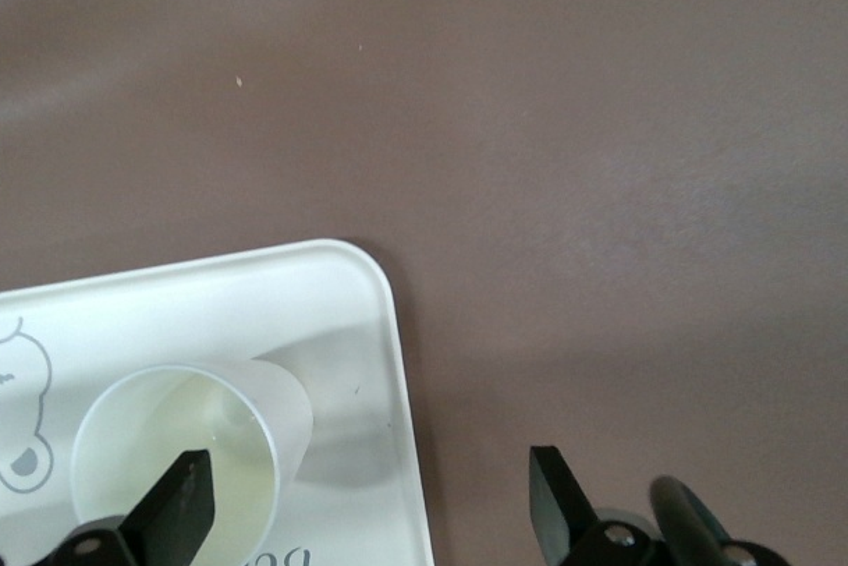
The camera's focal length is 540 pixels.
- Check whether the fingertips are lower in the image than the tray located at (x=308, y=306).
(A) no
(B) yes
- (B)
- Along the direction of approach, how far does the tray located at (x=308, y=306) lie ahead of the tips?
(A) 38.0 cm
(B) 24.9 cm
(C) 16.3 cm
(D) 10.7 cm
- (D)
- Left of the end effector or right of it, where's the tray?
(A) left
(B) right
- (A)
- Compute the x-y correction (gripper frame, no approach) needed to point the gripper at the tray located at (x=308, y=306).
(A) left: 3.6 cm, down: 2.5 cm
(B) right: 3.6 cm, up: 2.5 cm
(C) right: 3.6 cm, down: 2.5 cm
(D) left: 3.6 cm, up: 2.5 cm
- (D)
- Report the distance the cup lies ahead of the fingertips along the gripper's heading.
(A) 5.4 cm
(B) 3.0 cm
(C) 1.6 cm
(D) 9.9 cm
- (D)
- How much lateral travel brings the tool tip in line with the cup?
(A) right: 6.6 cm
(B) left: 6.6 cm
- (B)
